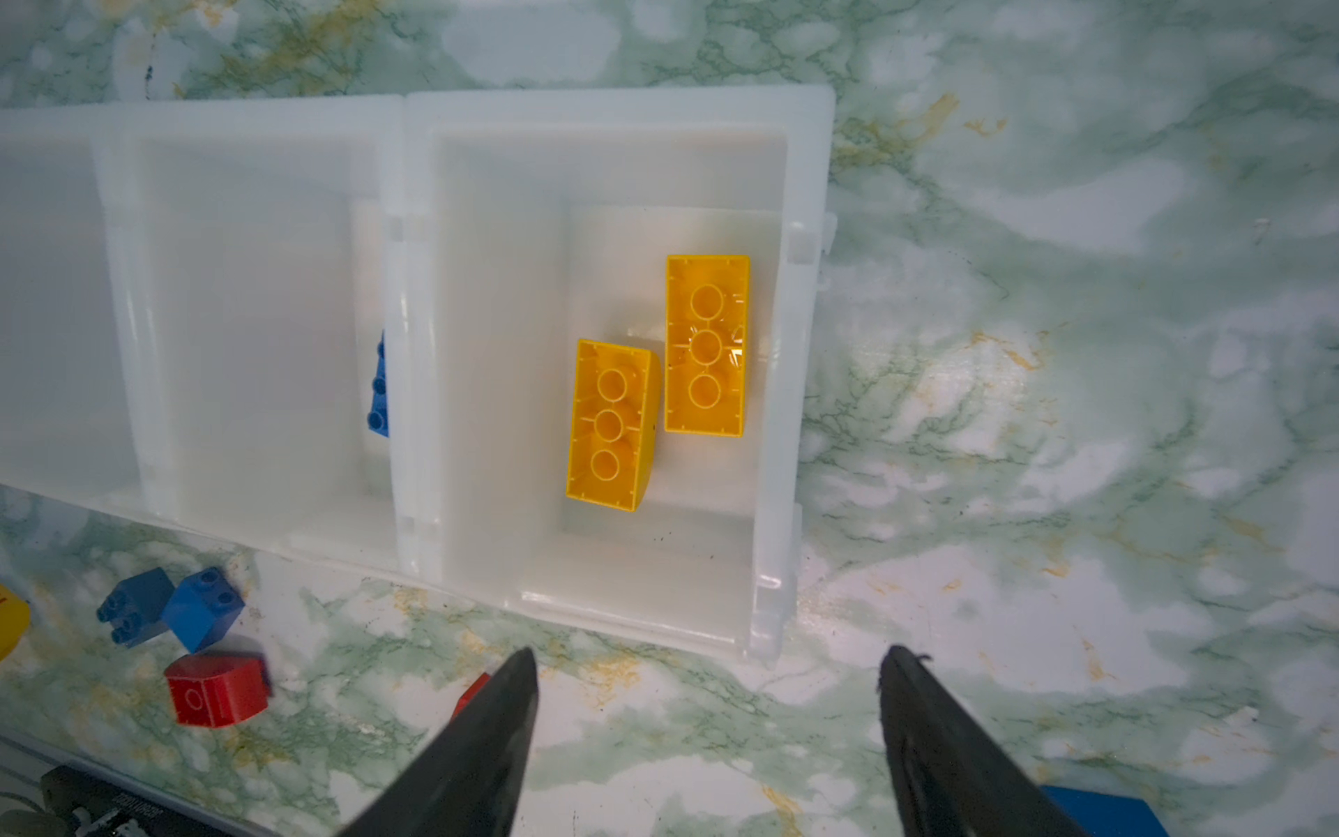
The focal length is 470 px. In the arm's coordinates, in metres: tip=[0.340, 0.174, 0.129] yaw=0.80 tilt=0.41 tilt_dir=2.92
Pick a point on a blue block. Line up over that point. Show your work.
Blue block: at (202, 608)
Spot straight below the gripper: (758, 496)
Offset right in the picture ≈ -0.336 m
Offset up in the picture ≈ -0.084 m
Picture right, in the arm's axes = (cos(yaw), sin(yaw)) = (cos(0.80), sin(0.80)) = (0.697, 0.717)
Picture up, in the arm's axes = (-sin(yaw), cos(yaw)) = (-0.717, 0.697)
Move = offset right · picture right + offset up · picture up = -0.336 · (0.697, 0.717) + (-0.084) · (-0.717, 0.697) = (-0.174, -0.299) m
Target = tip + move = (0.340, 0.174) + (-0.174, -0.299) = (0.166, -0.125) m
Distance to move = √((-0.174)² + (-0.299)²) = 0.346 m
Lined up to begin with (within 0.02 m)? 0.346 ≥ 0.02, so no
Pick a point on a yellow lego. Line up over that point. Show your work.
Yellow lego: at (616, 399)
Spot straight below the gripper: (758, 496)
Offset right in the picture ≈ -0.056 m
Offset up in the picture ≈ 0.042 m
Picture right, in the arm's axes = (cos(yaw), sin(yaw)) = (cos(0.80), sin(0.80)) = (0.697, 0.717)
Picture up, in the arm's axes = (-sin(yaw), cos(yaw)) = (-0.717, 0.697)
Move = offset right · picture right + offset up · picture up = -0.056 · (0.697, 0.717) + 0.042 · (-0.717, 0.697) = (-0.069, -0.011) m
Target = tip + move = (0.340, 0.174) + (-0.069, -0.011) = (0.271, 0.163) m
Distance to move = √((-0.069)² + (-0.011)²) = 0.070 m
Lined up to begin with (within 0.02 m)? 0.070 ≥ 0.02, so no
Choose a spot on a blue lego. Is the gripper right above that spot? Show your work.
Blue lego: at (1123, 809)
Spot straight below the gripper: (758, 496)
Offset right in the picture ≈ 0.145 m
Offset up in the picture ≈ -0.112 m
Picture right, in the arm's axes = (cos(yaw), sin(yaw)) = (cos(0.80), sin(0.80)) = (0.697, 0.717)
Picture up, in the arm's axes = (-sin(yaw), cos(yaw)) = (-0.717, 0.697)
Move = offset right · picture right + offset up · picture up = 0.145 · (0.697, 0.717) + (-0.112) · (-0.717, 0.697) = (0.181, 0.026) m
Target = tip + move = (0.340, 0.174) + (0.181, 0.026) = (0.521, 0.200) m
Distance to move = √(0.181² + 0.026²) = 0.183 m
Lined up (within 0.02 m)? 0.183 ≥ 0.02, so no
